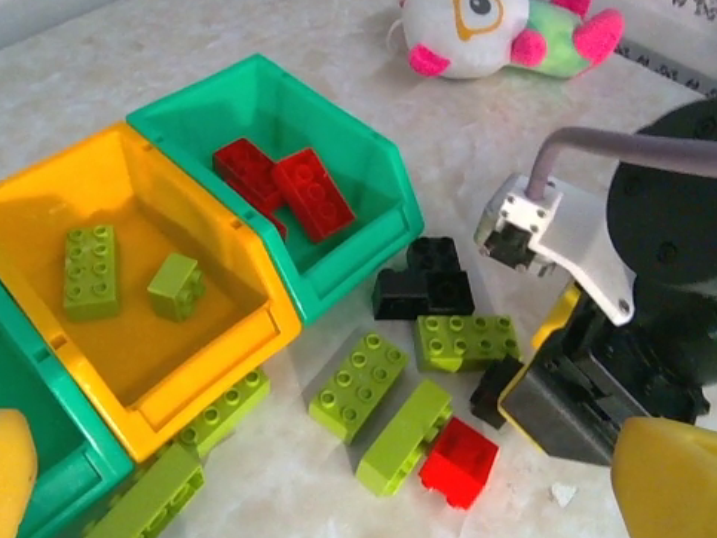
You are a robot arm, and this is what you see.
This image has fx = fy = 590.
Euclidean distance, fingertips → the teal bin at x=254, y=101? Answer: 0.402 m.
Give the along-axis distance from the fingertip plane to the orange-yellow bin at x=147, y=369. Answer: 0.217 m.
What's the approach-axis offset to the small lime brick at x=92, y=297 from the fingertips? Answer: 0.243 m.
Find the left/right offset of the small lime brick at x=92, y=297 relative to the tips of the gripper. Answer: Left 0.145 m.
